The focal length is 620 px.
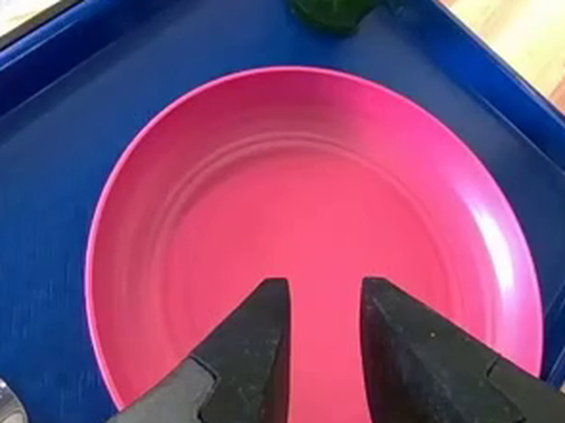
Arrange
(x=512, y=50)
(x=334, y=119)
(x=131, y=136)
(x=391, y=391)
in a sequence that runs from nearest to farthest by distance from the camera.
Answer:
(x=391, y=391), (x=131, y=136), (x=334, y=119), (x=512, y=50)

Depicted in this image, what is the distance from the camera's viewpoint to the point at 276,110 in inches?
14.58

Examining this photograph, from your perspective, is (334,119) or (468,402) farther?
(334,119)

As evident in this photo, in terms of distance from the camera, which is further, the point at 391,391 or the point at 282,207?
the point at 282,207

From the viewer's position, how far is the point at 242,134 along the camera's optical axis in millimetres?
365

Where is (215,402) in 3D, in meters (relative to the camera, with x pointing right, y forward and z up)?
(-0.007, 0.064, -0.020)

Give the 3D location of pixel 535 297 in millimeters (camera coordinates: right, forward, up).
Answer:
(142, 350, -48)

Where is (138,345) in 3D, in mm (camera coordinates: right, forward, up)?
(-67, 288, -62)

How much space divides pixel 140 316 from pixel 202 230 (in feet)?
0.20

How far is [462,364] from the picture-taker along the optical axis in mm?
74

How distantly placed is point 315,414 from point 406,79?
244mm

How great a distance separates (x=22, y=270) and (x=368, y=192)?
0.20 metres

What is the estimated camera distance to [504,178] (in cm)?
43.4

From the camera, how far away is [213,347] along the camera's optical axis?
7.8 cm

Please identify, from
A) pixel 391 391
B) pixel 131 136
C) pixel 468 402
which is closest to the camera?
pixel 468 402

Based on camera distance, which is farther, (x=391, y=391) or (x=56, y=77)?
(x=56, y=77)

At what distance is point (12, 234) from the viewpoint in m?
0.32

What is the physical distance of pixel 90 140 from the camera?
1.148 feet

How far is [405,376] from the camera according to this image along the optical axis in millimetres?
80

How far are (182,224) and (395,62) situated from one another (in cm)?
20.8

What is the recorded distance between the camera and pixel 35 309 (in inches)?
12.15

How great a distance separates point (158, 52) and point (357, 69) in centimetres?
13.7

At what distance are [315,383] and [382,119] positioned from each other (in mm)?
169
